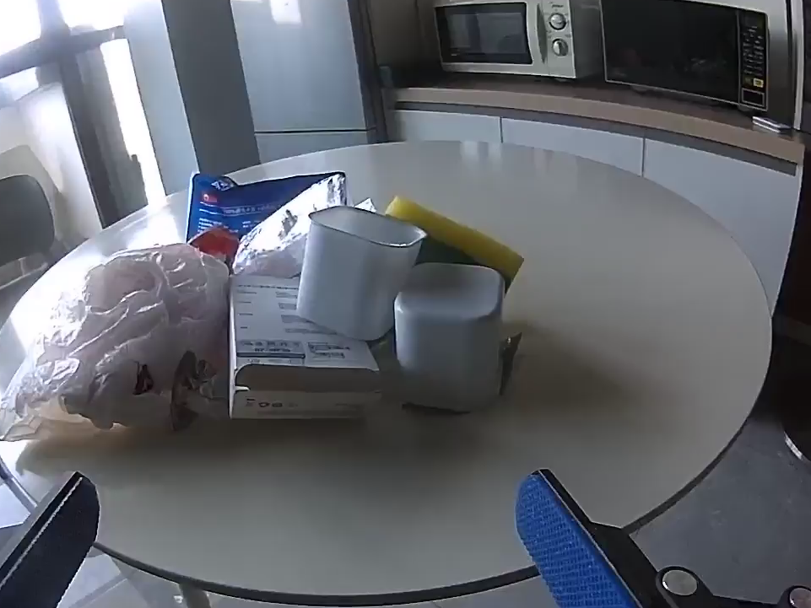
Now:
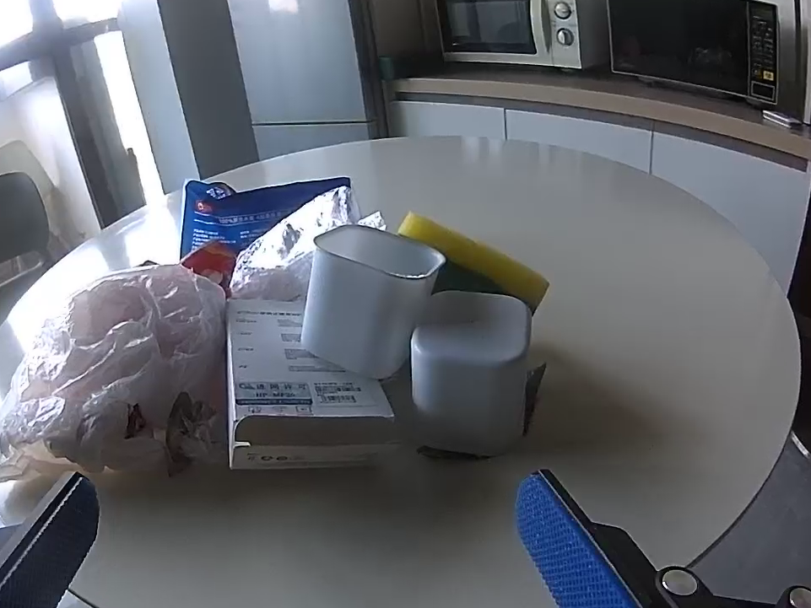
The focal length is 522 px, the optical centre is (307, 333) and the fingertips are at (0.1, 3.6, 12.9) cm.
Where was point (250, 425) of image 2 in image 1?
[248, 372]
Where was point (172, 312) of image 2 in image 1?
[180, 283]
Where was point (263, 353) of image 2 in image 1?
[262, 318]
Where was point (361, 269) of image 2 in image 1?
[349, 239]
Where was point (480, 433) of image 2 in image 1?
[458, 388]
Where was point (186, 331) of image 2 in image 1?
[193, 300]
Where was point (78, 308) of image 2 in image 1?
[94, 279]
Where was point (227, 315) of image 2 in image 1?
[230, 288]
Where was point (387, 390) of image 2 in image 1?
[374, 350]
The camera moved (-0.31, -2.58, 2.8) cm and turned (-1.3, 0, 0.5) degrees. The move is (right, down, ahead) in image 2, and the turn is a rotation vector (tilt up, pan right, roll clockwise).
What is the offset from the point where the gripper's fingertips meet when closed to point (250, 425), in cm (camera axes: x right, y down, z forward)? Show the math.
Match in image 1: (248, 372)
Lens distortion: small
With the camera's turn undone = (248, 372) rotated by (1.3, 0, -0.5) degrees = (248, 361)
Parallax in y = 361 - 425 = -64 px
Pixels from centre = 361 - 333 = 28 px
Depth = (focal length * move down - pixels from centre * move ahead) / parallax = (522 * (-2.58) - 28 * 2.8) / (-64) = (-1346.76 - 78.4) / (-64) = -1425.16 / (-64) = 22.3 cm
Right of the camera = (x - centre x) * depth / focal length = (250 - 307) * 22.3 / 522 = -2.4 cm
Down from the camera = (y - centre y) * depth / focal length = (425 - 333) * 22.3 / 522 = 3.9 cm
Offset = (right, down, depth) - fingertips = (-2.4, 3.9, 22.3) - (0.1, 3.6, 12.9) = (-2.5, 0.3, 9.4) cm
Is that point where the fingertips would close? no
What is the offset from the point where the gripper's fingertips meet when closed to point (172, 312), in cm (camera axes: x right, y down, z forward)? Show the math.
Match in image 1: (180, 283)
Lens distortion: small
With the camera's turn undone = (180, 283) rotated by (1.3, 0, -0.5) degrees = (179, 272)
Parallax in y = 272 - 312 = -40 px
Pixels from centre = 272 - 333 = -61 px
Depth = (focal length * move down - pixels from centre * move ahead) / parallax = (522 * (-2.58) - (-61) * 2.8) / (-40) = (-1346.76 - (-170.8)) / (-40) = -1175.96 / (-40) = 29.4 cm
Right of the camera ~ -7.8 cm
Down from the camera ~ -1.2 cm
Offset = (right, down, depth) - fingertips = (-7.8, -1.2, 29.4) - (0.1, 3.6, 12.9) = (-7.9, -4.8, 16.5) cm
Is that point where the fingertips would close? no
